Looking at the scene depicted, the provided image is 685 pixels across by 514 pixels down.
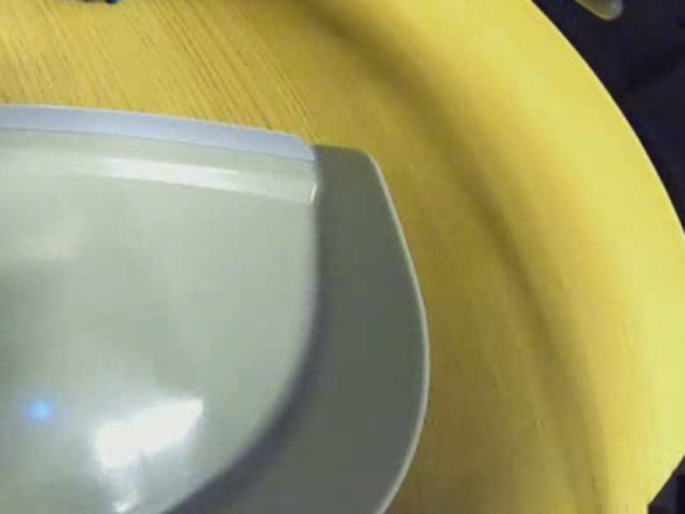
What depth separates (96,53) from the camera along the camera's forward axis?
0.19 metres

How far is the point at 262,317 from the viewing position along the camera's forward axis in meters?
0.17

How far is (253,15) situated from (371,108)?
0.07 metres

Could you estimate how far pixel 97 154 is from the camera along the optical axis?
150 mm

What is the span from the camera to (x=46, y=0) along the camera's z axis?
18.7 cm

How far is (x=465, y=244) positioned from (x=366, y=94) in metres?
0.08

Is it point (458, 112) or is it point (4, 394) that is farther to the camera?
point (458, 112)

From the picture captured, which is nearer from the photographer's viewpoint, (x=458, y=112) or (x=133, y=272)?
(x=133, y=272)

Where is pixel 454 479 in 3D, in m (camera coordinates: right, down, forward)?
(0.049, 0.088, 0.200)

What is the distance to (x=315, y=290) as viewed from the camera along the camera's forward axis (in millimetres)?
179

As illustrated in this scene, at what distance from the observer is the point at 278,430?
153 millimetres

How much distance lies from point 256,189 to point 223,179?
0.01m

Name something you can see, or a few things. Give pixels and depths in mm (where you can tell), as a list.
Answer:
- yellow wooden desktop (493, 324)
- grey dustpan (23, 341): 126 mm

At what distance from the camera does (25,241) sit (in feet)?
0.44

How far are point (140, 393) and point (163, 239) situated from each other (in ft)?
0.17

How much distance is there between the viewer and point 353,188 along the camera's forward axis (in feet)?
0.62

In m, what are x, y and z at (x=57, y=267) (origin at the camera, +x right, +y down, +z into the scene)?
(-0.075, 0.002, 0.137)

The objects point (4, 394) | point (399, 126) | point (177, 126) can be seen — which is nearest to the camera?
point (4, 394)
